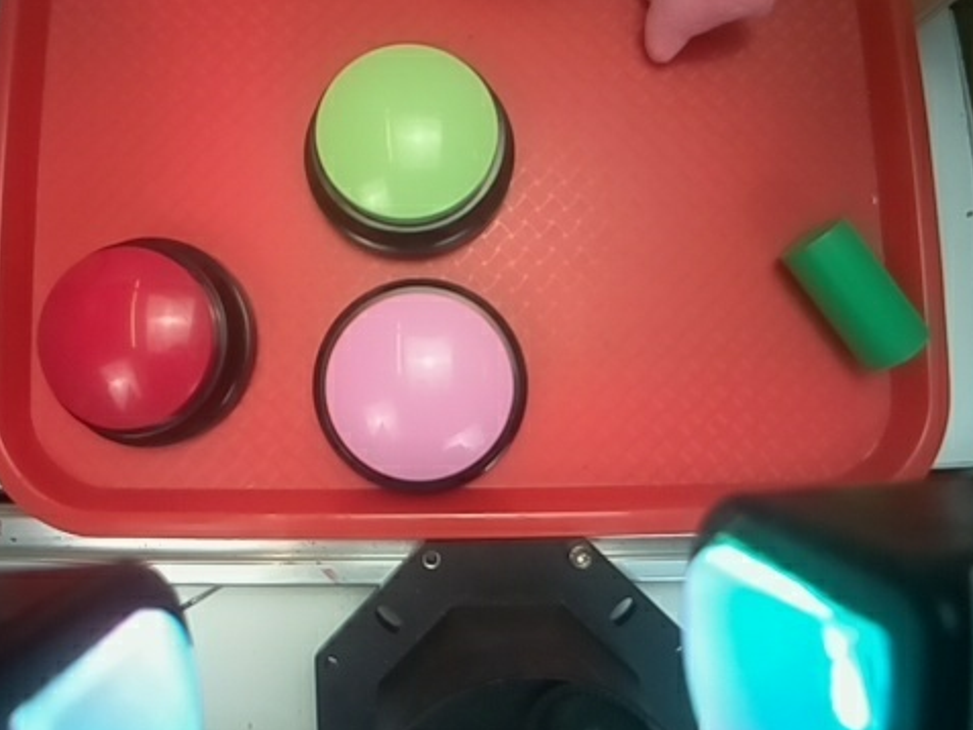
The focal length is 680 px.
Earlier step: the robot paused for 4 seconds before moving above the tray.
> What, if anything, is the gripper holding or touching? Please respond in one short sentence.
The gripper does not appear to be holding or touching anything.
> How much is the width of the pink button at column 423, row 384 in cm?
7.9 cm
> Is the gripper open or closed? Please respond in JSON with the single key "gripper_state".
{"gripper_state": "open"}
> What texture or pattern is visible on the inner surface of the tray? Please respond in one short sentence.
The surface has a fine, embossed crosshatch texture.
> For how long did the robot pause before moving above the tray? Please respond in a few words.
4 seconds
> Please determine how far apart the pink button at column 423, row 384 and the red button at column 131, row 337 are. Report lengths in cm.
10.9 cm
